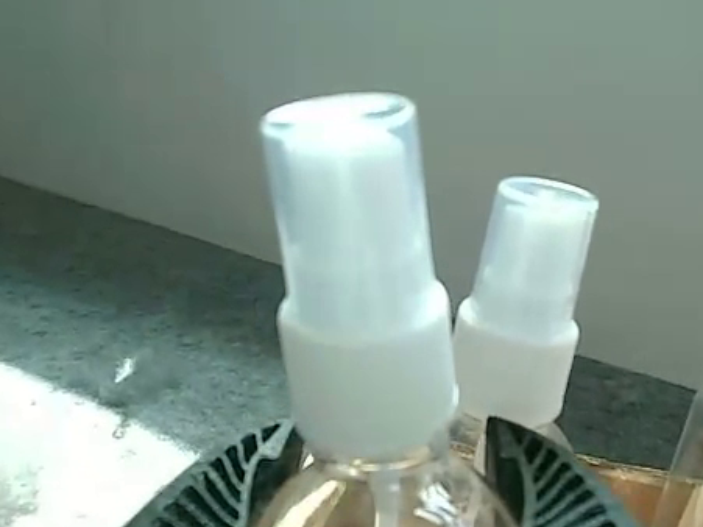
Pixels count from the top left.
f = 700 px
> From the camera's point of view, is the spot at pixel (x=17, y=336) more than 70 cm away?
Nope.
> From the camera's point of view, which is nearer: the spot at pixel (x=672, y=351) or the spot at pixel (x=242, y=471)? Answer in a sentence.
The spot at pixel (x=672, y=351) and the spot at pixel (x=242, y=471) differ in depth, and the closer of them is the spot at pixel (x=242, y=471).
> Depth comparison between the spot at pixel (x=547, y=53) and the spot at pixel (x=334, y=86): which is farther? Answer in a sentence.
Of the spot at pixel (x=547, y=53) and the spot at pixel (x=334, y=86), the camera is farther from the spot at pixel (x=334, y=86).
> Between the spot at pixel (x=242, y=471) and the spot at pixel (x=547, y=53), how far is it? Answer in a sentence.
The spot at pixel (x=242, y=471) lies at a distance from the spot at pixel (x=547, y=53) of about 29.6 cm.
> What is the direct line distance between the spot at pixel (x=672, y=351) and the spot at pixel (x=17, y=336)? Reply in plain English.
Straight-line distance, the spot at pixel (x=672, y=351) to the spot at pixel (x=17, y=336): 33.0 cm.
